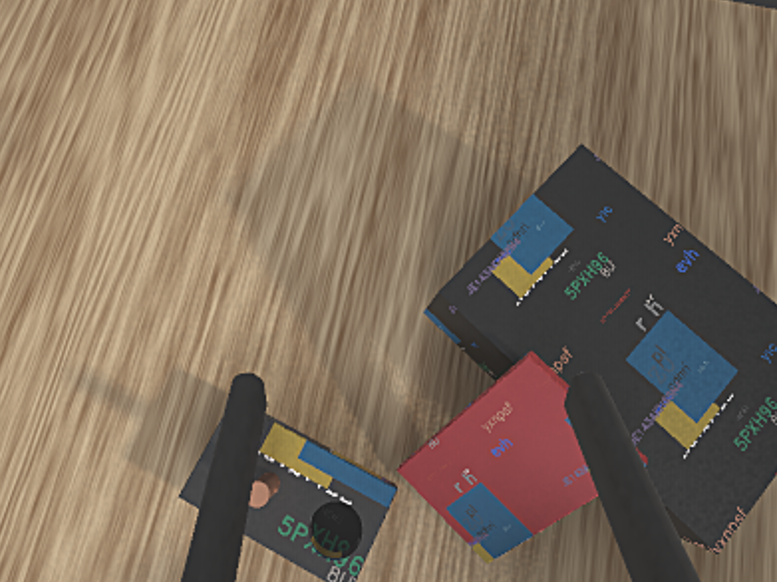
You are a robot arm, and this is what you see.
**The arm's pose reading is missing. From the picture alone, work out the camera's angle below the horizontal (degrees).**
78°

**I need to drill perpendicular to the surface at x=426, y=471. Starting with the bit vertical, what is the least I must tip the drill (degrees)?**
42°

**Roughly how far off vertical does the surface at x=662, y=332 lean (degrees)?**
90°

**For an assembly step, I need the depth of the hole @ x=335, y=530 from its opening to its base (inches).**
0.5 inches

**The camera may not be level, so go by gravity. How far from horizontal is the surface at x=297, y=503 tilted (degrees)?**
0°

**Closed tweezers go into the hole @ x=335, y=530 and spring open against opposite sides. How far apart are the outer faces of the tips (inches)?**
0.9 inches

